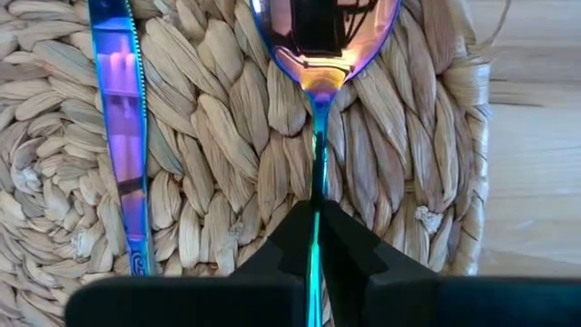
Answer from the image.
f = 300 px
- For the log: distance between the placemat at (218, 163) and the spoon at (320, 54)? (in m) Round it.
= 0.05
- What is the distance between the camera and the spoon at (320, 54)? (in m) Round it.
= 0.09
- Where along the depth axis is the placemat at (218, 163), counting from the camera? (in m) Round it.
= 0.11
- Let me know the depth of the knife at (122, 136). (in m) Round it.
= 0.12
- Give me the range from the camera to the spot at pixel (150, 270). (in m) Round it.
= 0.13
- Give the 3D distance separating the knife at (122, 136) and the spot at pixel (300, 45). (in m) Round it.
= 0.08
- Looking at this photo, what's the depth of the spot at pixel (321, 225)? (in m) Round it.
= 0.09
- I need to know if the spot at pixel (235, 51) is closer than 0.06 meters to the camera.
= No.
